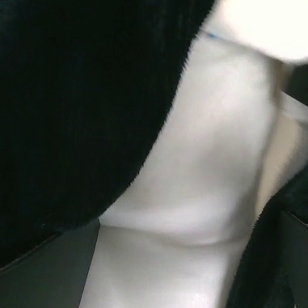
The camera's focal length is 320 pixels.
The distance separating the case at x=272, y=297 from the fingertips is 7 cm.
